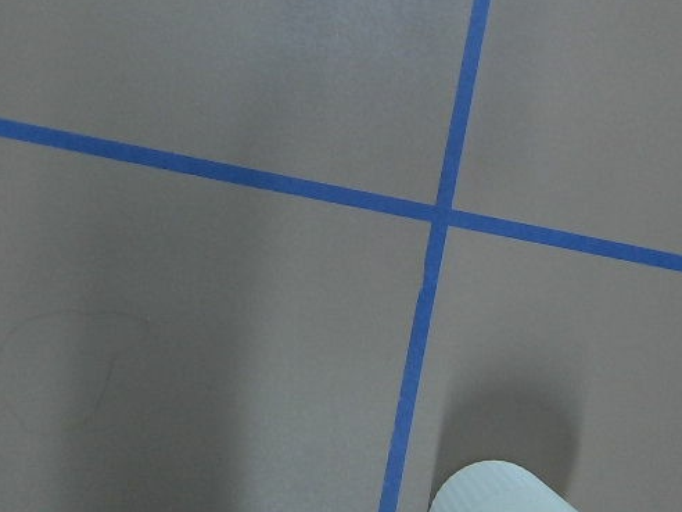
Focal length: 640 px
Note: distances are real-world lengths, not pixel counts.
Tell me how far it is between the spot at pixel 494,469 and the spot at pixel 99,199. 26.5cm.
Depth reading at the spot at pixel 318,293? 36.8cm.
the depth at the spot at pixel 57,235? 35.9cm.
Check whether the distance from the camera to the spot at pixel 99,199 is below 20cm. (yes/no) No.
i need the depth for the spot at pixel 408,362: 37.0cm.
